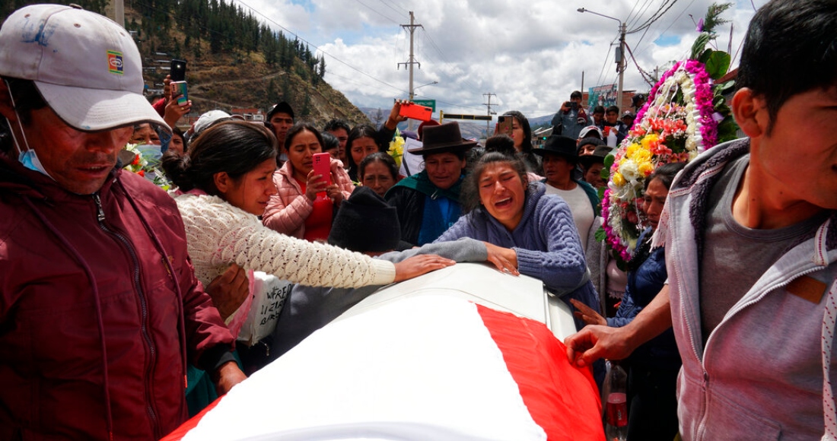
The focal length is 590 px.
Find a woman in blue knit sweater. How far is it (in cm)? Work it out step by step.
Pixel: (525, 226)
Edges: (471, 172), (599, 308)
Size in pixels = √((599 − 471)² + (308 − 172)²) = 187 px
True size ≈ 71.1 cm
Depth = focal length × true size ÷ size in pixels = 590 × 71.1 ÷ 187 = 224.3 cm
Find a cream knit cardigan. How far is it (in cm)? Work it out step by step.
Pixel: (268, 249)
Edges: (185, 225), (391, 282)
Size in pixels = √((391 − 185)² + (282 − 225)²) = 214 px
True size ≈ 61.5 cm
Depth = focal length × true size ÷ size in pixels = 590 × 61.5 ÷ 214 = 169.6 cm
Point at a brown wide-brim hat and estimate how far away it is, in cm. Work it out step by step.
Pixel: (442, 140)
Edges: (407, 150), (475, 141)
Size in pixels = √((475 − 407)² + (150 − 141)²) = 69 px
True size ≈ 35.6 cm
Depth = focal length × true size ÷ size in pixels = 590 × 35.6 ÷ 69 = 304.4 cm
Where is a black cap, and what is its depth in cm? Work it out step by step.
Pixel: (366, 223)
Edges: (334, 219), (400, 229)
Size in pixels = √((400 − 334)² + (229 − 219)²) = 67 px
True size ≈ 23.6 cm
Depth = focal length × true size ÷ size in pixels = 590 × 23.6 ÷ 67 = 207.8 cm
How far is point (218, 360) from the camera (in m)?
1.52
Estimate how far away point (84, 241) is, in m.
1.22
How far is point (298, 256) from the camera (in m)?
1.70
